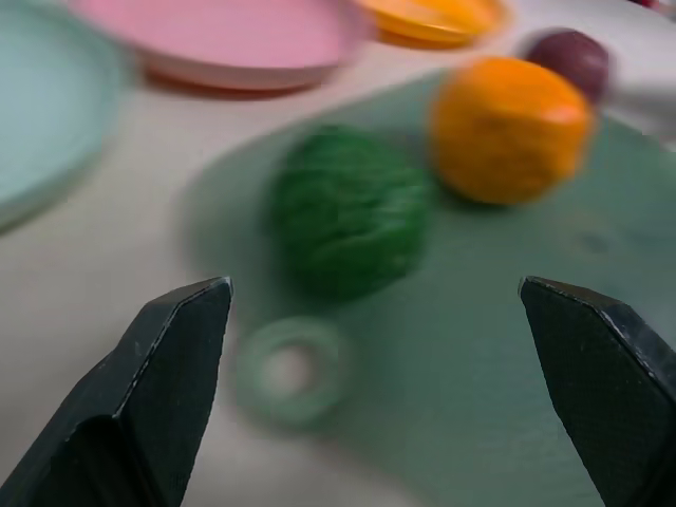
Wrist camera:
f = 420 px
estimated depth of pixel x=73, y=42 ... 21.7 centimetres.
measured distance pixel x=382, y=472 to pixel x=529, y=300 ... 6.6 centimetres.
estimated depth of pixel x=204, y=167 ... 19.5 centimetres.
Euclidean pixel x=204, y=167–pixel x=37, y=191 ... 6.6 centimetres.
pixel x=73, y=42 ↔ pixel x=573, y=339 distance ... 26.4 centimetres.
